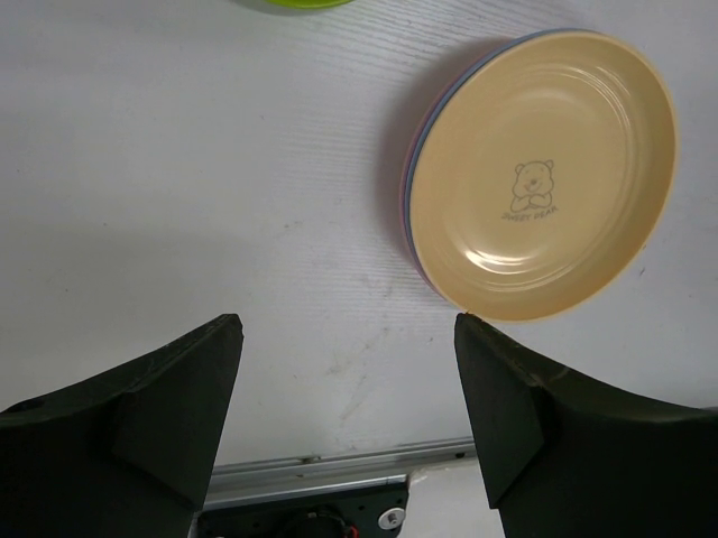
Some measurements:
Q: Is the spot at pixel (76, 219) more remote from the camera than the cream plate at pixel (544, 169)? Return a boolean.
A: False
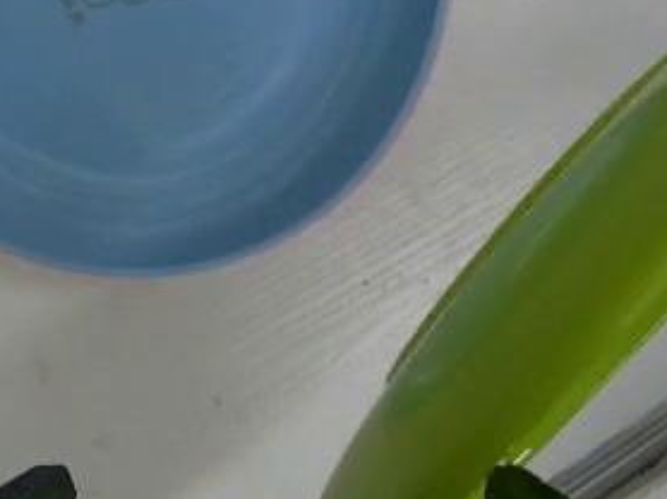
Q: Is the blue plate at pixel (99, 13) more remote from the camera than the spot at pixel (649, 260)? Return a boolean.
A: True
